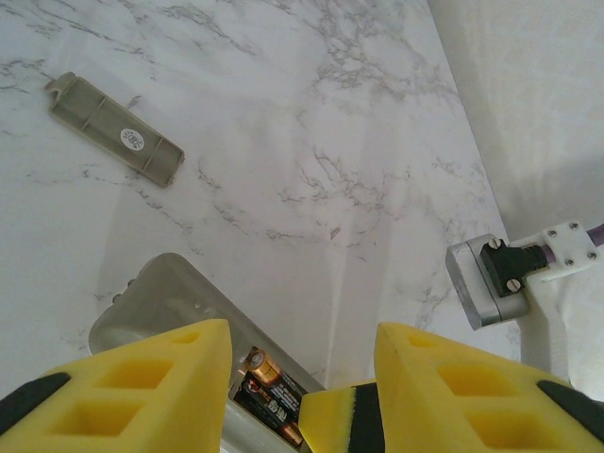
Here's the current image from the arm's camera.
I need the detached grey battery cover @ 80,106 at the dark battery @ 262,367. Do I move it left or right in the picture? Right.
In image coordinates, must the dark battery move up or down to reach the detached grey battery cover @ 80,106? Up.
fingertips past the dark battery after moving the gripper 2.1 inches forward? Yep.
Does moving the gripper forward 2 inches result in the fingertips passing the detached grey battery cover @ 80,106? Nope.
